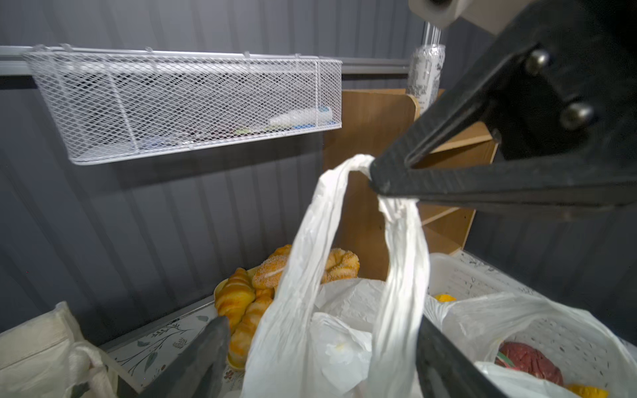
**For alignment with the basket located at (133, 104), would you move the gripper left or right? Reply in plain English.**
From what I can see, left.

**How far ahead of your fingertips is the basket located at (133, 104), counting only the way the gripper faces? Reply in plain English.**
Roughly 22 centimetres.

